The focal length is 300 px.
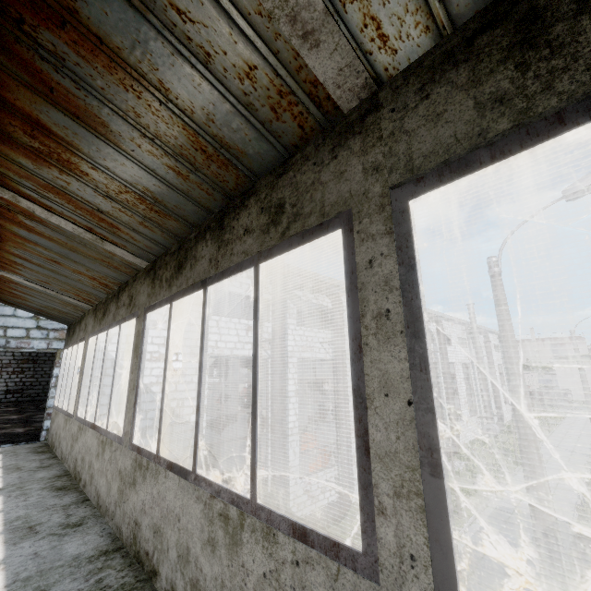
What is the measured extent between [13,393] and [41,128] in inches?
1028

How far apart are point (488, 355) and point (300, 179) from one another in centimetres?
3837

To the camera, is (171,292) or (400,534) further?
(171,292)

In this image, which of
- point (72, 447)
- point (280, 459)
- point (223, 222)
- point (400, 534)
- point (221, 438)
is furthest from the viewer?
point (221, 438)

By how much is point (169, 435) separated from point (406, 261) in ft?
34.0

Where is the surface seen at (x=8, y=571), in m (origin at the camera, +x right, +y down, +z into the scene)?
(-2.39, 2.30, 2.46)

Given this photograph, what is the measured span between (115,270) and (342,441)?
40.9ft

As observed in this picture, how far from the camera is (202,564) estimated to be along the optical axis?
186cm

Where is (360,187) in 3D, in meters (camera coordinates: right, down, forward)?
(0.32, -0.52, 1.43)

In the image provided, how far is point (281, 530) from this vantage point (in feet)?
4.76

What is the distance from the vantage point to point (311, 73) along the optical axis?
147cm

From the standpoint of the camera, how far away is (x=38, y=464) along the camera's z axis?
5445 mm

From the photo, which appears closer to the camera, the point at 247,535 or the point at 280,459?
the point at 247,535

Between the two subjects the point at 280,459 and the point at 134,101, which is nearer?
the point at 134,101

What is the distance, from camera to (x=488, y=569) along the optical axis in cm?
954

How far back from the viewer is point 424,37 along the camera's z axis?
1265 mm

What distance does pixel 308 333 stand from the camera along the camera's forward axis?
14742mm

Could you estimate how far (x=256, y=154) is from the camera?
6.43ft

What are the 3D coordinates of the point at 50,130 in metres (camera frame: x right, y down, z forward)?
(-1.77, -1.19, 2.13)

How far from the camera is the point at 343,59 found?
1.38 meters

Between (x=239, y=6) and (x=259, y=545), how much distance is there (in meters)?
2.57

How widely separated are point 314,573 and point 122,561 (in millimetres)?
2318

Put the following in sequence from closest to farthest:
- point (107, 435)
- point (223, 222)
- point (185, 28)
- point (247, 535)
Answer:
point (185, 28) < point (247, 535) < point (223, 222) < point (107, 435)
